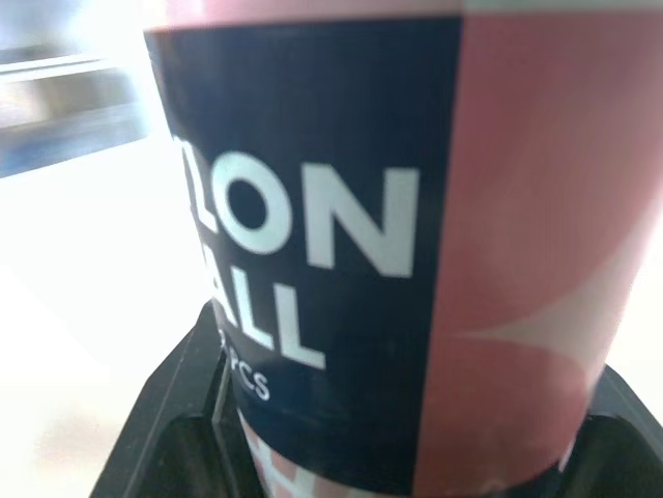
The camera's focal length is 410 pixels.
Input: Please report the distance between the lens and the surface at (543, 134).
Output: 4 cm
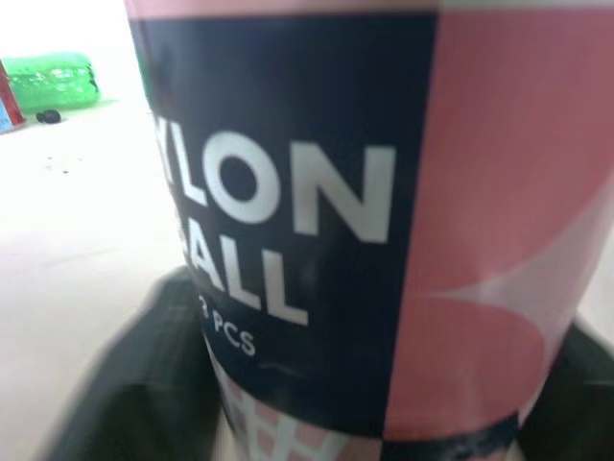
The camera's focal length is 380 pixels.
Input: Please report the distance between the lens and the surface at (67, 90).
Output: 43 cm
